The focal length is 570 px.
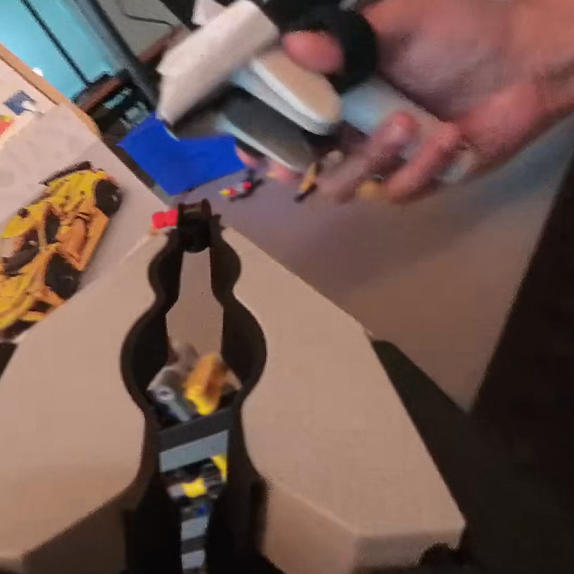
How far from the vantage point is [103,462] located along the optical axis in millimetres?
71

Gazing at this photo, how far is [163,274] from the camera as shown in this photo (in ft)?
0.374

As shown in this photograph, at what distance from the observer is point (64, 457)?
71 millimetres

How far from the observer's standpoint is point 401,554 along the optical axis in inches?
2.63

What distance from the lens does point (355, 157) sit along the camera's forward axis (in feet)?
0.960

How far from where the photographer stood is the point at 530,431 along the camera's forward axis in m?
0.197

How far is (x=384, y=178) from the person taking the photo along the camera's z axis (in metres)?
0.305

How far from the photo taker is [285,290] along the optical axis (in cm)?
11.0

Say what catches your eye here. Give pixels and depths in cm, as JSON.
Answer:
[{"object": "yellow car", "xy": [46, 247], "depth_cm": 54.3}, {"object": "grey desk", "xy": [368, 256], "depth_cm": 37.8}, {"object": "blue scrap", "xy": [178, 158], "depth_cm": 72.4}]

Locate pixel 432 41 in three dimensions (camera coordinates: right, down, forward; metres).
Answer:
(0.065, -0.116, 0.282)
